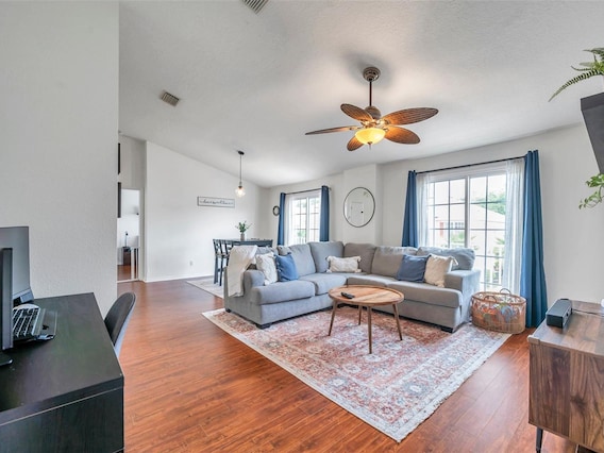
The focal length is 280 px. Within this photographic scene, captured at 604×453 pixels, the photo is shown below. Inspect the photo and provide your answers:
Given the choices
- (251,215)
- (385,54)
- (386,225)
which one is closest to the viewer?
(385,54)

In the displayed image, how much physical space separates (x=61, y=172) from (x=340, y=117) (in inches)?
119

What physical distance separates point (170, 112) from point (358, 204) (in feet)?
11.8

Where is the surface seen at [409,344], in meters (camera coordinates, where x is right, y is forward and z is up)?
(1.12, 2.86, -1.22)

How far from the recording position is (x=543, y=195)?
3.42 metres

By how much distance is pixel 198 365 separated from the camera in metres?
2.48

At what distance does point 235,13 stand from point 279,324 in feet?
10.6

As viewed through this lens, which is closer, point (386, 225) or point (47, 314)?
point (47, 314)

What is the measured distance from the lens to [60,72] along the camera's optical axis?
2.00 meters

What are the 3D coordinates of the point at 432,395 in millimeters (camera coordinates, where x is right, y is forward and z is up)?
(954, 2018, -1231)

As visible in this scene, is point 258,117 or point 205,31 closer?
point 205,31

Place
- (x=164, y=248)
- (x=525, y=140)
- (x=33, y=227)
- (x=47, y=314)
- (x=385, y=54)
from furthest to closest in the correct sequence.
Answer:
(x=164, y=248) > (x=525, y=140) > (x=385, y=54) > (x=33, y=227) > (x=47, y=314)

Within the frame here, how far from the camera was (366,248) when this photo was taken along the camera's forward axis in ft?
15.9

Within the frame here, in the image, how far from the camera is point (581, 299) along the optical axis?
3.16 metres

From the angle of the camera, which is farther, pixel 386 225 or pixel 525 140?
pixel 386 225

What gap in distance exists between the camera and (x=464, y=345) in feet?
9.33

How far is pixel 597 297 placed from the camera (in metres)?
3.07

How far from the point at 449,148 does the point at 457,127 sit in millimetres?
642

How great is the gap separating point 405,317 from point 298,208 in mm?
4181

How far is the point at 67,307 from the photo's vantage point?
1.59m

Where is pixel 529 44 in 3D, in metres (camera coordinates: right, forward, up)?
(1.79, 2.16, 1.44)

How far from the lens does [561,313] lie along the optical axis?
5.04 feet

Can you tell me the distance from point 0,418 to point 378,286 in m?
3.55
